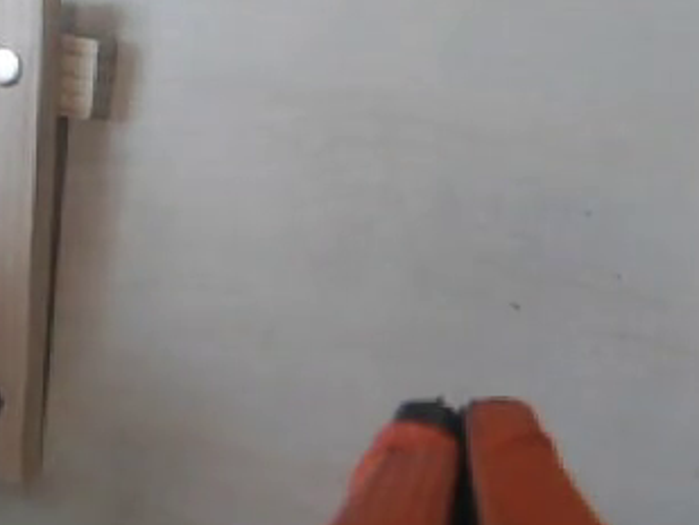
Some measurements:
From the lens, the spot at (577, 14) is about 22.1 centimetres away.
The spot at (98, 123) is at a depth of 26.5 centimetres.
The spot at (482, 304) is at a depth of 23.1 centimetres.
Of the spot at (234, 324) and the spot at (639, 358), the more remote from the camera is the spot at (234, 324).
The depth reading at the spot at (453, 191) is 23.3 centimetres.
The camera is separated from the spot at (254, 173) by 25.0 centimetres.
